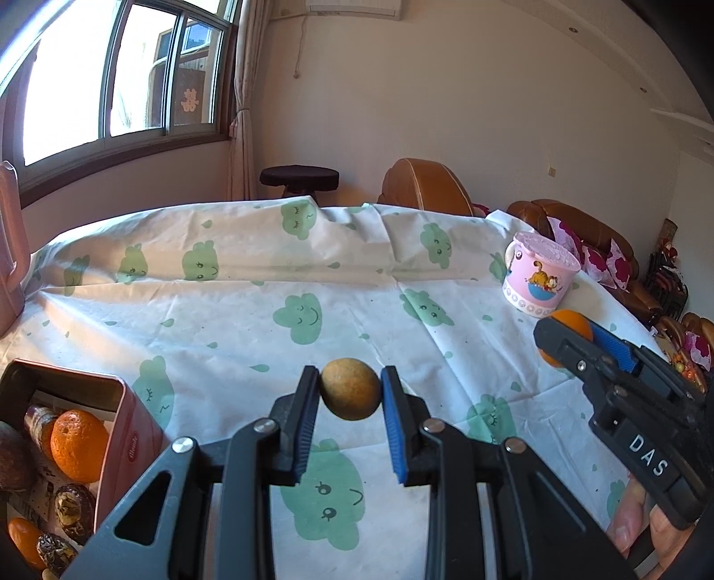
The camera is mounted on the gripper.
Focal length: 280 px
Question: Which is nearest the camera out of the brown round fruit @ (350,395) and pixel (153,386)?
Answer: the brown round fruit @ (350,395)

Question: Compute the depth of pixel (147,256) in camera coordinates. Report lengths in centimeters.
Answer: about 24.6 centimeters

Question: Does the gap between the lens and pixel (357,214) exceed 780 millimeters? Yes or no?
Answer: no

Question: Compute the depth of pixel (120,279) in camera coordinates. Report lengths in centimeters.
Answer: about 22.6 centimeters

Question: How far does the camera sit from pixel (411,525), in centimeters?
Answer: about 10.8 centimeters

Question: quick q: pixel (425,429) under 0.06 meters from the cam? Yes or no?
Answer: no

